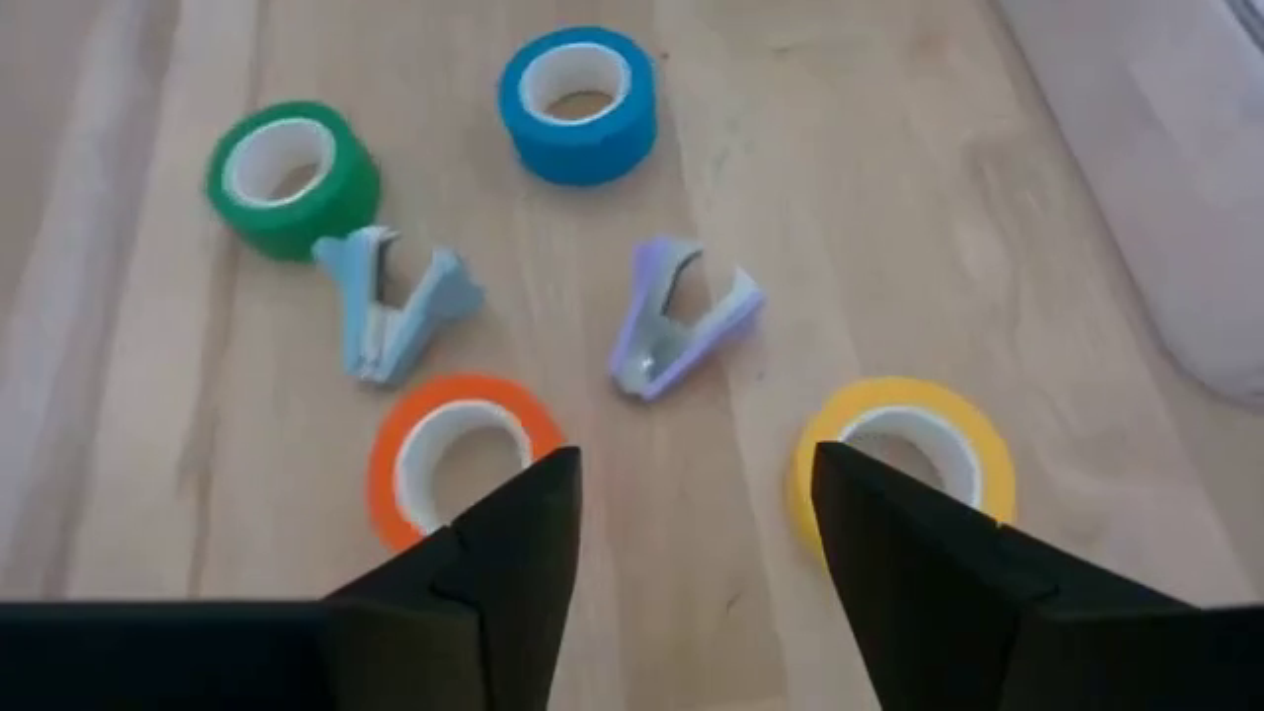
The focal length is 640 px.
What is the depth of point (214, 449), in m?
0.23
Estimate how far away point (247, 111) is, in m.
0.29
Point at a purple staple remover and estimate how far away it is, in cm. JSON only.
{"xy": [660, 348], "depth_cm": 21.7}
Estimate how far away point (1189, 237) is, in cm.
23.2
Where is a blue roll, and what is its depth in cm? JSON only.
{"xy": [577, 151], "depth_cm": 24.3}
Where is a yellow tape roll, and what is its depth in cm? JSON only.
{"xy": [905, 407], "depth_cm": 19.4}
